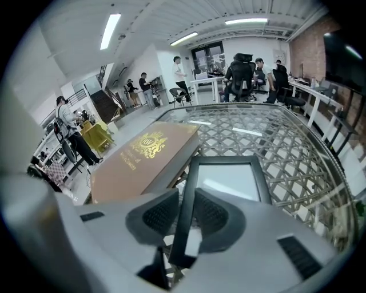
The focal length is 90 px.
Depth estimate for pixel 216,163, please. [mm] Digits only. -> 149
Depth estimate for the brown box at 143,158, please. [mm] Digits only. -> 126
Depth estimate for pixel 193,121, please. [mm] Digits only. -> 315
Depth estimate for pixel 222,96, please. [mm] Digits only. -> 2241
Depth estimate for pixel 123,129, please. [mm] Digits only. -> 2521
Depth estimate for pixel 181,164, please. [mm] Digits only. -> 145
